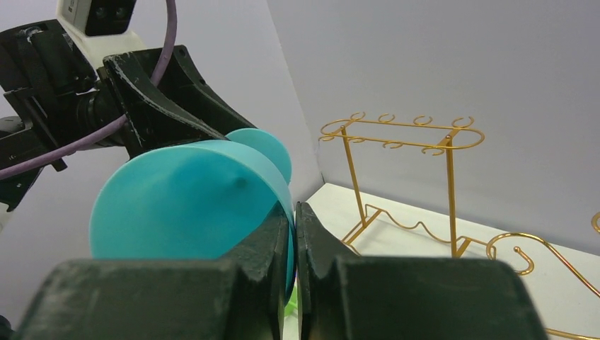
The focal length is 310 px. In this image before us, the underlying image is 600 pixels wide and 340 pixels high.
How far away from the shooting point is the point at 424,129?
73.8cm

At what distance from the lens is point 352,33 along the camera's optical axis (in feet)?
2.383

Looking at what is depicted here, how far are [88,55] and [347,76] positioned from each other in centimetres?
65.5

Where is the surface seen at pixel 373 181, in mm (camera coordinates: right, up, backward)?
(236, -38, -962)

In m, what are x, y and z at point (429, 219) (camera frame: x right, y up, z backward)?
(0.356, -0.136, -0.824)

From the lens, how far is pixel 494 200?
717mm

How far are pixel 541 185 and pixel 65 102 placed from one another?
801mm

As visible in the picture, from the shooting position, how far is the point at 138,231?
5.32 inches

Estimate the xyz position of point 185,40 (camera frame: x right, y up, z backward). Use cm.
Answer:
(-26.1, 30.1, -71.0)

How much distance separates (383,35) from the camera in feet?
2.219

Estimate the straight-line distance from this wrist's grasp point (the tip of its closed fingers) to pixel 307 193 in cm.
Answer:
94.3

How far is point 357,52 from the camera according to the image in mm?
744

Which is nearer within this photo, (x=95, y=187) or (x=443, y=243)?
(x=95, y=187)

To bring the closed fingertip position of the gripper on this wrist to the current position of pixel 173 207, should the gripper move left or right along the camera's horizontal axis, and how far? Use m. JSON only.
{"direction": "left", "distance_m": 0.056}

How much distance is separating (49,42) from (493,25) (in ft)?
2.086

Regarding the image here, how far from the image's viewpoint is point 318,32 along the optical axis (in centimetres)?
79.0

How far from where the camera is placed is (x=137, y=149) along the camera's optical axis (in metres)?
0.255

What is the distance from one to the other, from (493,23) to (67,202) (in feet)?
2.842

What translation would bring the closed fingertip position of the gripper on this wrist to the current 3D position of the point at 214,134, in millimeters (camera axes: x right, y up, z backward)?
(-63, 45, -92)

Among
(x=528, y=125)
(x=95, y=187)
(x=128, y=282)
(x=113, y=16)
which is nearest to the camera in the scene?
(x=128, y=282)

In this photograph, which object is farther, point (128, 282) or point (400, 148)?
point (400, 148)

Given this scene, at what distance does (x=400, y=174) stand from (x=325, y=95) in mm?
313

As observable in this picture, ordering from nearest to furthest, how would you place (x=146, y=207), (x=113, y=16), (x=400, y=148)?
(x=146, y=207) → (x=113, y=16) → (x=400, y=148)

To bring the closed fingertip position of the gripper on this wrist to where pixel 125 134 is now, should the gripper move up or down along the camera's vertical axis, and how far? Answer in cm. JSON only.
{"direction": "up", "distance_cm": 4.8}

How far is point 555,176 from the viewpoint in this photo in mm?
599

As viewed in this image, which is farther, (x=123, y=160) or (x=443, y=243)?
(x=443, y=243)

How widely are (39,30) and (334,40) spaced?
2.083 ft
